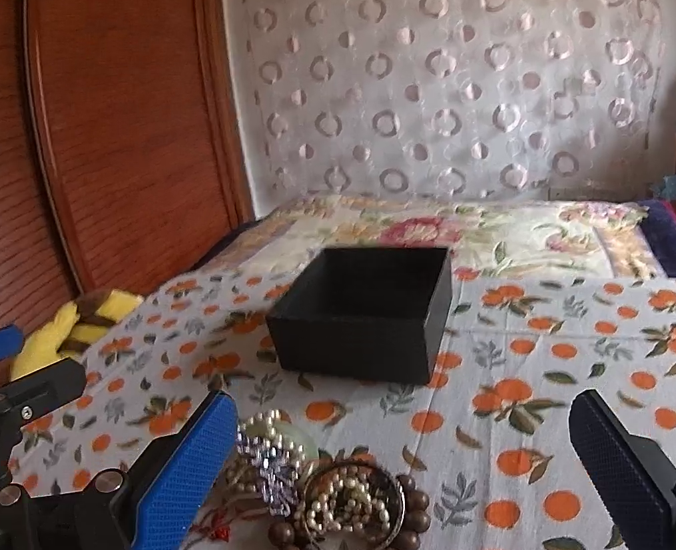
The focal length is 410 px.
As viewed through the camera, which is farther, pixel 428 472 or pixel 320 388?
pixel 320 388

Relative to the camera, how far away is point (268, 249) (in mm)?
1224

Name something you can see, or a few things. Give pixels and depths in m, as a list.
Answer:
- counter [639, 379]: 0.239 m
- black box [363, 322]: 0.283 m
- jewelry [333, 499]: 0.199 m

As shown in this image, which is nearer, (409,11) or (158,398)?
(158,398)

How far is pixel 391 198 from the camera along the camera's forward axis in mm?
2283

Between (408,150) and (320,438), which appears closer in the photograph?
(320,438)

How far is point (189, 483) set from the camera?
0.279 feet

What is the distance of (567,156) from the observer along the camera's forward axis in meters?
1.830

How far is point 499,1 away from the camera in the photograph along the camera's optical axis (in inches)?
62.86

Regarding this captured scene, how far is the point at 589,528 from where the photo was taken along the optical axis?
15.8 cm

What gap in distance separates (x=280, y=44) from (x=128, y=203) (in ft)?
5.026

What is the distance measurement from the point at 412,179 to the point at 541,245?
1.233 meters

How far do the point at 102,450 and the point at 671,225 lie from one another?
145.3 cm

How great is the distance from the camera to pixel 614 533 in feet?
0.487

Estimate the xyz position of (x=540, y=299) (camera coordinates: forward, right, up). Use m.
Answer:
(0.361, 0.194, -0.024)

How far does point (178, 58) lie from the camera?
1147 mm

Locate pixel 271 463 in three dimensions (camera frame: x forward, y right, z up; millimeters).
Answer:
(225, -43, -111)

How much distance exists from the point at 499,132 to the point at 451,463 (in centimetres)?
204.7
